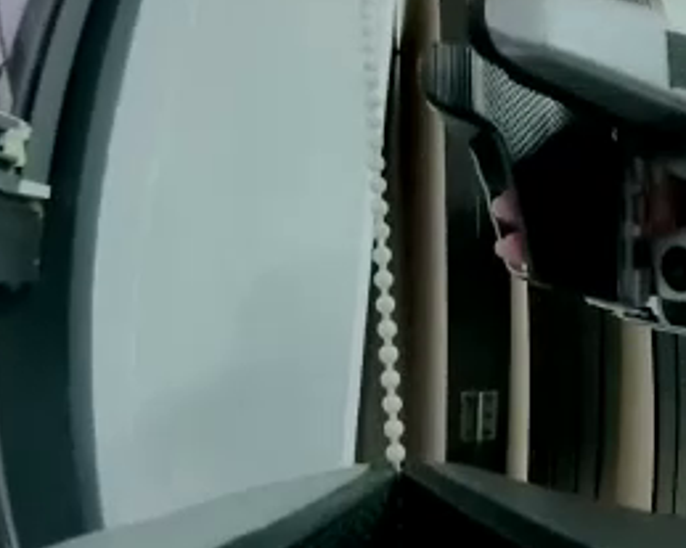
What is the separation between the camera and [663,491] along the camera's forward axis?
1.377 ft

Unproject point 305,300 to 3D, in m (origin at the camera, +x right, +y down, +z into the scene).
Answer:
(-0.030, 0.022, 0.327)

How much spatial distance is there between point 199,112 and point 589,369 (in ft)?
1.72

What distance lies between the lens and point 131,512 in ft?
1.14

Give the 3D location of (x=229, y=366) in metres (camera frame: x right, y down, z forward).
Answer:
(-0.098, 0.079, 0.334)

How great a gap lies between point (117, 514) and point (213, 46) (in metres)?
0.46

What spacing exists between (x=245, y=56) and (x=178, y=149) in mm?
101

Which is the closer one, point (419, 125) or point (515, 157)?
point (515, 157)

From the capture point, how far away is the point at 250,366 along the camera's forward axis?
1.088ft

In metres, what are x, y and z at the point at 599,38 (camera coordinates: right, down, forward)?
(0.069, -0.065, 0.087)

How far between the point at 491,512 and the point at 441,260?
1.015 ft

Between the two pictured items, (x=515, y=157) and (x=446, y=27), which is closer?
(x=515, y=157)

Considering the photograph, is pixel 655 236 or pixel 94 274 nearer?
pixel 655 236

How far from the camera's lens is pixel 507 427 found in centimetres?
35.5

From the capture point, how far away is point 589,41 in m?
0.09

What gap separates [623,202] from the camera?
149mm

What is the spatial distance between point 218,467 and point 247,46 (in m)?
0.38

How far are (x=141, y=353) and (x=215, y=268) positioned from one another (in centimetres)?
10.6

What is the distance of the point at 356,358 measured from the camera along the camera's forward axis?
0.32m

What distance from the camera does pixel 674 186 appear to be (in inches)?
5.22

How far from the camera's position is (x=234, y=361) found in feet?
1.09
